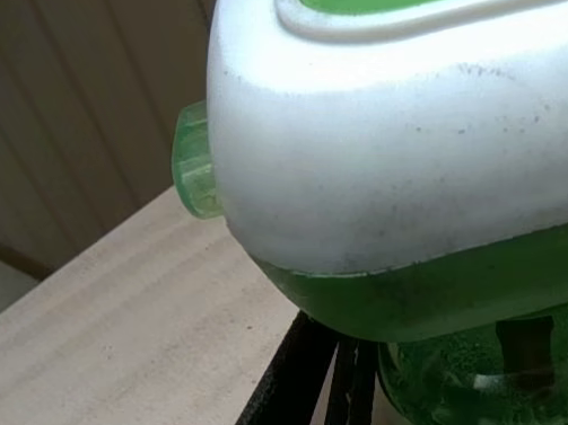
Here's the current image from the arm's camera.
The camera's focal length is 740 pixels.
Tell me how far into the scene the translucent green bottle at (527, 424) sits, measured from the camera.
Roughly 8.9 cm.
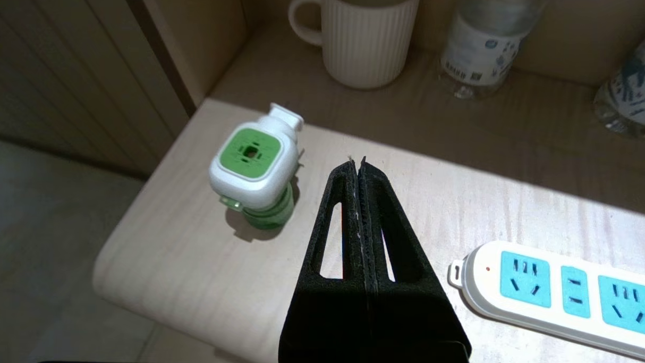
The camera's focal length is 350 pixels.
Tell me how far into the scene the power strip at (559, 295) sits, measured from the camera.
Roughly 23.1 cm.
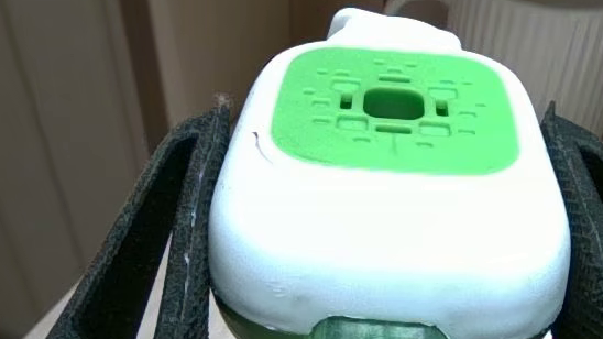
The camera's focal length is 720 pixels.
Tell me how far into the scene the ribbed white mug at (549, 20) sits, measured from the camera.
Roughly 31.3 cm.
